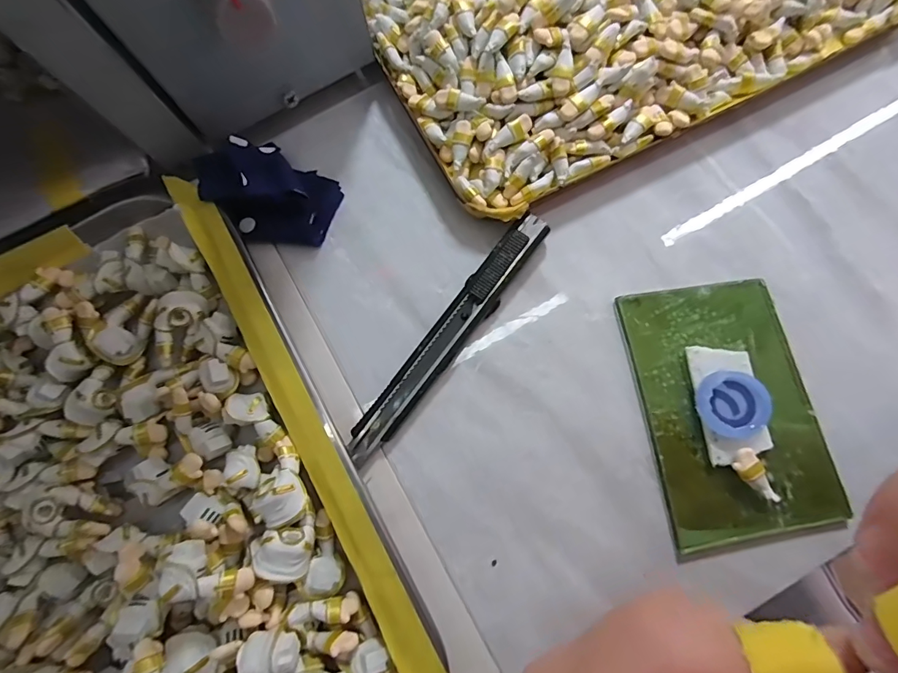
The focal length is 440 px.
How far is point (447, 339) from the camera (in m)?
0.186
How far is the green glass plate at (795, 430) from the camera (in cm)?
18.1
